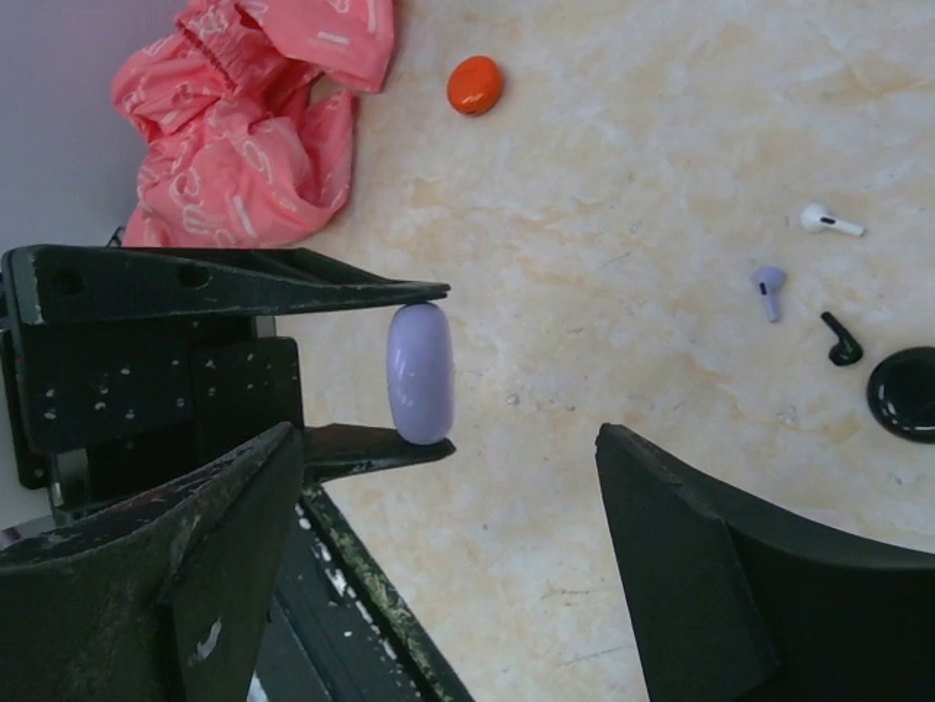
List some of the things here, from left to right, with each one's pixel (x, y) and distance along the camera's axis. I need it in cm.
1. pink cloth: [238, 155]; 50.1 cm
2. orange round object: [476, 84]; 46.3 cm
3. purple earbud: [767, 281]; 33.3 cm
4. white earbud: [815, 218]; 32.6 cm
5. black earbud: [848, 351]; 30.7 cm

